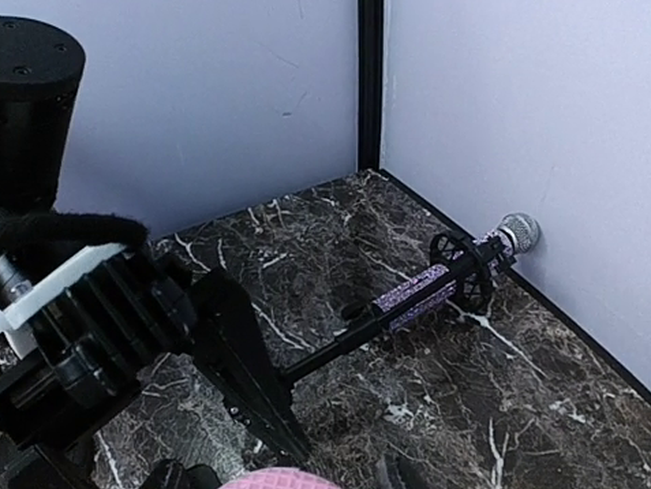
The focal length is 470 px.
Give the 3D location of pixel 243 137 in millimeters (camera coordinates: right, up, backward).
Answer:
(-125, 165, -700)

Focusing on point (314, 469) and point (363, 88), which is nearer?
point (314, 469)

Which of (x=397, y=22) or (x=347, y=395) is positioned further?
(x=397, y=22)

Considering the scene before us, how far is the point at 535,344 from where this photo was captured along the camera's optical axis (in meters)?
0.49

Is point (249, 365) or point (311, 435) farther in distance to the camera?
point (311, 435)

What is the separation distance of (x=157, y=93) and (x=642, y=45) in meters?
0.58

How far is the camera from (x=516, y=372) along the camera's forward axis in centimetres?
46.6

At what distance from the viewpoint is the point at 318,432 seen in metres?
0.42

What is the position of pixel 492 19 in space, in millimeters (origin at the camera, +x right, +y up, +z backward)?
(206, 269, -500)

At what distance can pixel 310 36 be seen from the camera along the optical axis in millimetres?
662

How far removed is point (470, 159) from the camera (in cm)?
62.5

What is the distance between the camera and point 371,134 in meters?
0.80

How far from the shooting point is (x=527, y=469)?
1.243 feet

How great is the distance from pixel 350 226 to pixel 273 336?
223 mm

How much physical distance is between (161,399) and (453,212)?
0.48 meters

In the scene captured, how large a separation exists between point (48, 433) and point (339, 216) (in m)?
0.56

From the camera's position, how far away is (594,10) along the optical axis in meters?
0.38

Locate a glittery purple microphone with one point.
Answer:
(414, 288)
